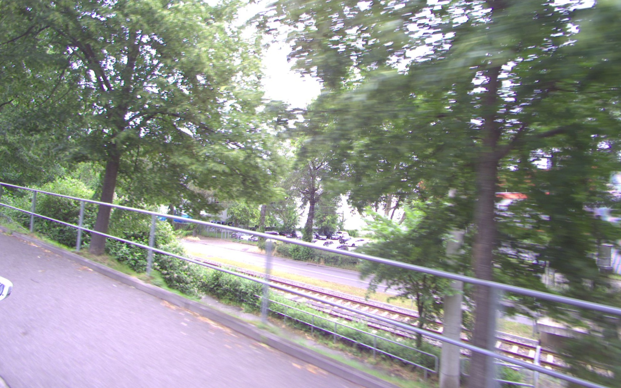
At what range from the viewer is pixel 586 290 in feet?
9.50

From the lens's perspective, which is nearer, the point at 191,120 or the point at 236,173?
the point at 191,120

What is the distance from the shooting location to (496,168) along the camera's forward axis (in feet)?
9.95

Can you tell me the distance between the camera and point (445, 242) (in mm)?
3822

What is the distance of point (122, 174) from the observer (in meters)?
7.31

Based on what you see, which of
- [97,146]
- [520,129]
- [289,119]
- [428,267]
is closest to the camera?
[520,129]

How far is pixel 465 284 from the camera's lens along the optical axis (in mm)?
9700

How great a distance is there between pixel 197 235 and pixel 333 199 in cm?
5708

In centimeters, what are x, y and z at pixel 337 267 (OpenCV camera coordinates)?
(264, 647, 3321)

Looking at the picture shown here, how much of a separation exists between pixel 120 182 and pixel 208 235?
163ft

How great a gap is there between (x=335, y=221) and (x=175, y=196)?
201 ft

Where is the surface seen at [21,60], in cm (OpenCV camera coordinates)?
(-554, -260, 609)

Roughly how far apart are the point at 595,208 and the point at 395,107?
6.76ft

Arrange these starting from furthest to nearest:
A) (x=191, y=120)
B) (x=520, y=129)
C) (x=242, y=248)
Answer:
(x=242, y=248) → (x=191, y=120) → (x=520, y=129)

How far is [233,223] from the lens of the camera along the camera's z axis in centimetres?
6502

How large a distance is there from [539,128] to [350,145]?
165 centimetres

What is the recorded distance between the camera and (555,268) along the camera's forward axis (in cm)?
305

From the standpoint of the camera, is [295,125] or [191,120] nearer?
[295,125]

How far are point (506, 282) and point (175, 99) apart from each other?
240 inches

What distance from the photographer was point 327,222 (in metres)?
65.9

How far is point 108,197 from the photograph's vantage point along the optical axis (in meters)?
7.12

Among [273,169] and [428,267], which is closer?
[428,267]

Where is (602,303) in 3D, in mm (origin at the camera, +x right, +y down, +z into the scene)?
(2481, 827, 2723)
